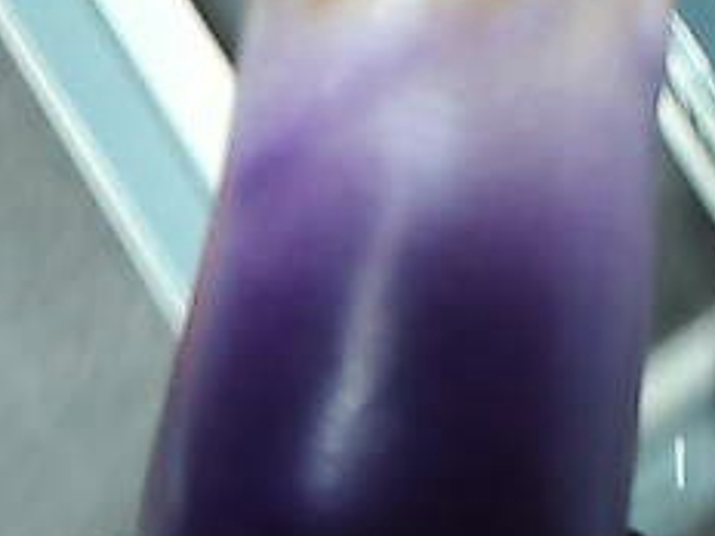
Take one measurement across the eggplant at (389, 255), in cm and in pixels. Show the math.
True span ≈ 3.4 cm
Edges: (207, 248), (650, 267)
Span in pixels = √((650 − 207)² + (267 − 248)²) = 443 px
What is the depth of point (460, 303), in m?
0.097
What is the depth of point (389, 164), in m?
0.098
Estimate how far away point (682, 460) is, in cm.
36.7
